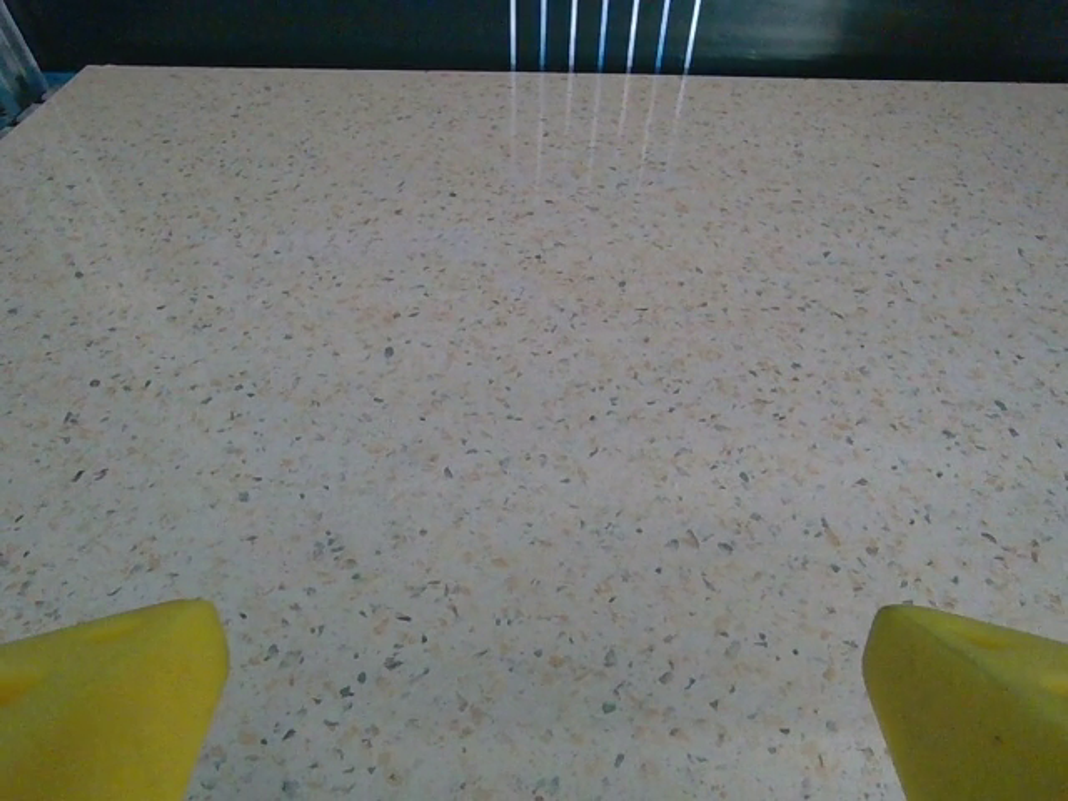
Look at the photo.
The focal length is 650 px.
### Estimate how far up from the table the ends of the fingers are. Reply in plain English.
To bring its tips level with the table, the hand must descend 7.1 cm.

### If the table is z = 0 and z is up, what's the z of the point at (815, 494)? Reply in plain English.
Measured up from the table, the point at (815, 494) is at 0.0 cm.

